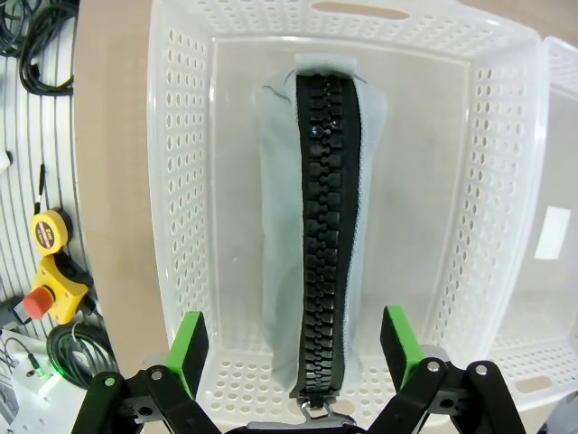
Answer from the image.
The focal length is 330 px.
Please compare the grey pouch at (312, 235) and the point at (228, 405) and say which is nearer to the camera.
a. the grey pouch at (312, 235)
b. the point at (228, 405)
=> a. the grey pouch at (312, 235)
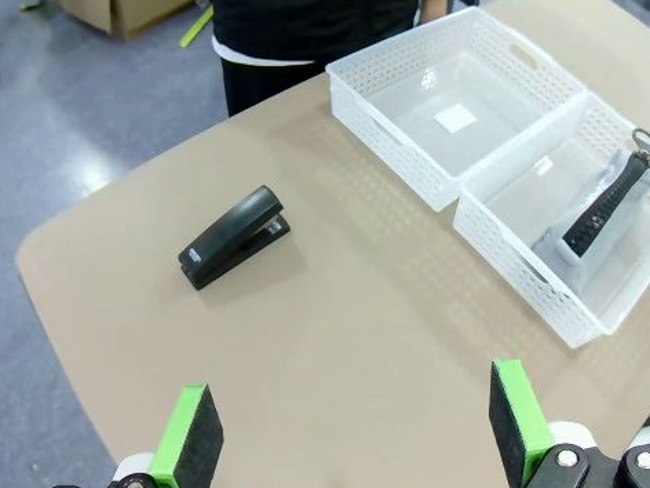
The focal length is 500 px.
Please compare the empty basket at (382, 139) and the stapler at (233, 237) and say which is nearer to the camera.
a. the stapler
b. the empty basket
=> a. the stapler
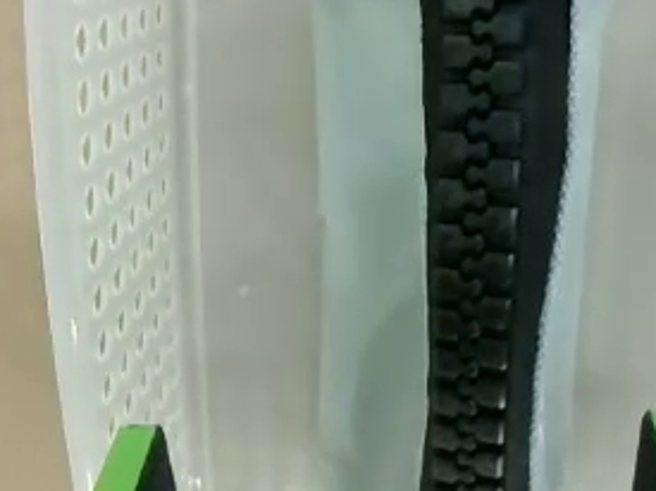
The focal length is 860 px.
Please compare the soft grey fabric zip pouch at (452, 203) and the point at (8, 77) and say which is nearer to the camera.
a. the point at (8, 77)
b. the soft grey fabric zip pouch at (452, 203)
=> b. the soft grey fabric zip pouch at (452, 203)
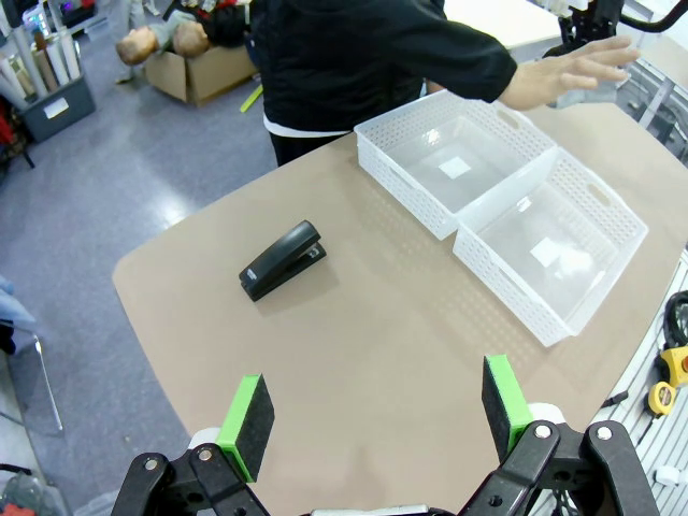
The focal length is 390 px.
Please compare the point at (204, 104) and the stapler at (282, 259) and say which is nearer to the camera.
a. the stapler at (282, 259)
b. the point at (204, 104)
=> a. the stapler at (282, 259)
